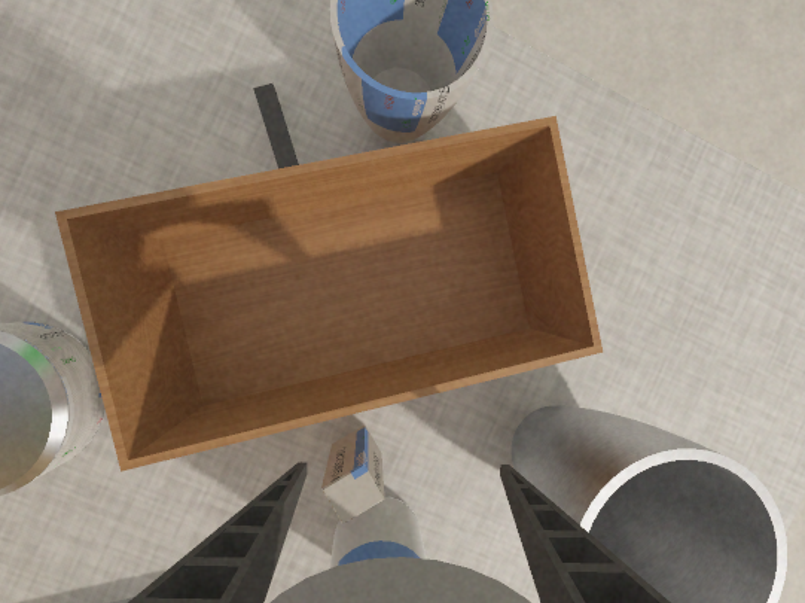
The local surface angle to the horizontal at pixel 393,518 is 90 degrees.
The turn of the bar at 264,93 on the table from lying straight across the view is 73 degrees.
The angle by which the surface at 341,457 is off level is 90 degrees.
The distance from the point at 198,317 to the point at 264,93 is 5 inches.
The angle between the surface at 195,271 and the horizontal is 0 degrees.
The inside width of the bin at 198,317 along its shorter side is 4 inches.
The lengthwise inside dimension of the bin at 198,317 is 8 inches.
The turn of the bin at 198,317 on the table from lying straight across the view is 12 degrees.
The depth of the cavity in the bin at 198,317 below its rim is 3 inches.
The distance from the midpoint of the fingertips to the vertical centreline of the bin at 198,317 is 3 inches.
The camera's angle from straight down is 6 degrees.
